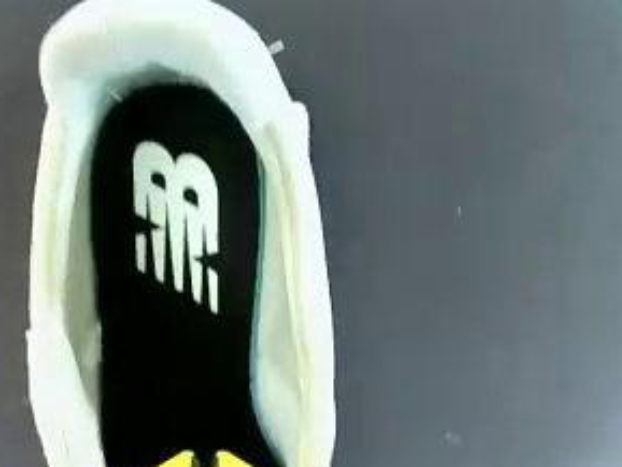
Q: Give the depth of the point at (x=478, y=89) relative to the camera.
a: 0.21 metres
b: 0.11 metres
A: a
Q: The point at (x=556, y=409) is how far from the point at (x=425, y=138)?
a: 0.05 metres
b: 0.08 metres
c: 0.12 metres
d: 0.18 metres
A: d
Q: Is the point at (x=592, y=341) farther from the camera than the point at (x=364, y=177)?
a: Yes
b: No
A: a
